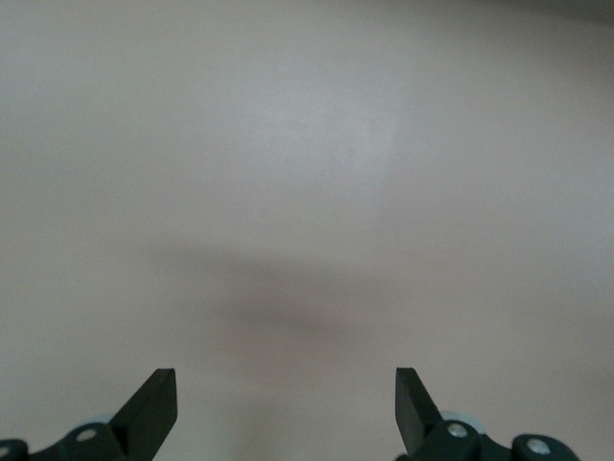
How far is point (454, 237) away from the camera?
57.4cm

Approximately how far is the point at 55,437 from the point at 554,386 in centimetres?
83.0

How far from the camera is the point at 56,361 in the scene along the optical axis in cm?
59.8

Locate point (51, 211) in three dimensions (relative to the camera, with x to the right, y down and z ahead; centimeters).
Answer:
(-39.8, -3.5, 56.7)

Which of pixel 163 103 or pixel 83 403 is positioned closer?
pixel 163 103

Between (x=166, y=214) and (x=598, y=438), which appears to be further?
(x=598, y=438)

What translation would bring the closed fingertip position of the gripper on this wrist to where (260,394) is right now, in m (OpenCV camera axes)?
(-0.071, 0.199, 0.443)

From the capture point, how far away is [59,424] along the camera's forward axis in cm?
61.0

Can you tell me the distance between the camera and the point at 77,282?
0.58 metres

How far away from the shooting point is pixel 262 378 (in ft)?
1.98

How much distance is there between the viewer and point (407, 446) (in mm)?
138

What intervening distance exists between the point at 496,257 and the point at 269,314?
36.8 centimetres

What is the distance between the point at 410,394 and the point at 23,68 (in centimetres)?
68.0

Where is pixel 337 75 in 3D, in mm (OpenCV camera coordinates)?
(40, -233, 542)

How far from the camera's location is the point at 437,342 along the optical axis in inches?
23.47

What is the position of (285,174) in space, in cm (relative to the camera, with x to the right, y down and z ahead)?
(-3.7, -9.1, 56.1)

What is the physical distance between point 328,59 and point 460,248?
1.138 ft

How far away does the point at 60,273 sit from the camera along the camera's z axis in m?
0.58

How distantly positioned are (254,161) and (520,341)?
51.0cm

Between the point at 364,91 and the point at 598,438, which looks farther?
the point at 598,438

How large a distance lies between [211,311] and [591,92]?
66.3 centimetres

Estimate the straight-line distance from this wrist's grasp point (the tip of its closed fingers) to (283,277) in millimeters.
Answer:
419

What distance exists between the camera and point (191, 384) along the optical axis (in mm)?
605

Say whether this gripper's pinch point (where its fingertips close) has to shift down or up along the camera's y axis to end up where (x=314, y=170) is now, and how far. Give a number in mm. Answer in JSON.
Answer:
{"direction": "up", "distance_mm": 159}

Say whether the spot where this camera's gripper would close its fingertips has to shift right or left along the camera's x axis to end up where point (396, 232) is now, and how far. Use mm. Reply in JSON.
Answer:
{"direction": "right", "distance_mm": 144}
